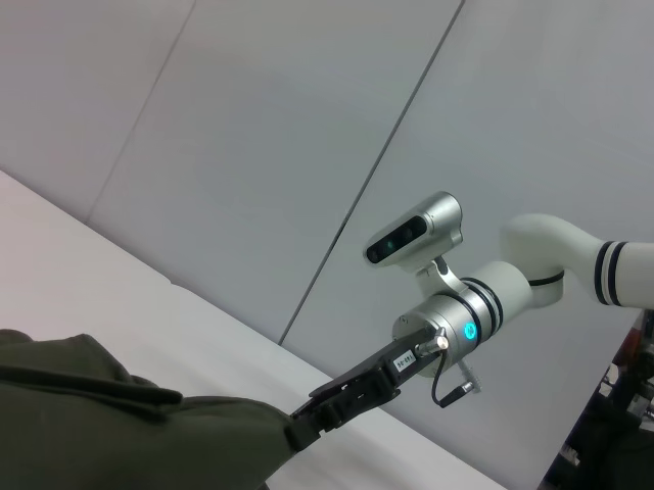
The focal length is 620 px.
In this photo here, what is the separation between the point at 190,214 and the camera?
38.71 inches

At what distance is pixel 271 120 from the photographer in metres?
0.945

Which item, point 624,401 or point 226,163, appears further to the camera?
point 624,401

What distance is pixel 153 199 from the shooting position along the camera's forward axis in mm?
1004

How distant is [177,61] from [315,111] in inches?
9.67

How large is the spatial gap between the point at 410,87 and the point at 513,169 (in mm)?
186

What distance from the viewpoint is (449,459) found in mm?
818

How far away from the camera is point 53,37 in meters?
1.053

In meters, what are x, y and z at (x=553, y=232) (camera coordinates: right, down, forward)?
(0.226, -0.016, 0.607)

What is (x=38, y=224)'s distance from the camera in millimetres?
901

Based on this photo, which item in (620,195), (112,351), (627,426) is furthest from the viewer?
(627,426)

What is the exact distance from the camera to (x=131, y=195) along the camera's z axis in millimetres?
1016

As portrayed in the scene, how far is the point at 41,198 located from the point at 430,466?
0.761 m

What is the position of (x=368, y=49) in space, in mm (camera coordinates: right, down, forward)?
(70, -289, 903)

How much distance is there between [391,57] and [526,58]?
18.3 centimetres

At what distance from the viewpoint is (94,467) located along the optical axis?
38.4cm

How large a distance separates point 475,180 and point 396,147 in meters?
0.120

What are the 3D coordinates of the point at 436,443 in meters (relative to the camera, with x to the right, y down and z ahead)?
(0.161, 0.269, 0.865)

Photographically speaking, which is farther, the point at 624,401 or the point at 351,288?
the point at 624,401

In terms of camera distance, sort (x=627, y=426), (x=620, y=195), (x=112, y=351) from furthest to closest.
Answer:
1. (x=627, y=426)
2. (x=620, y=195)
3. (x=112, y=351)

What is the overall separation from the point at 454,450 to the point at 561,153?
426mm

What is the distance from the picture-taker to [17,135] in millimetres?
1081

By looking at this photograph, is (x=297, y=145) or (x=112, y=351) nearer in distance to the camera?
(x=112, y=351)
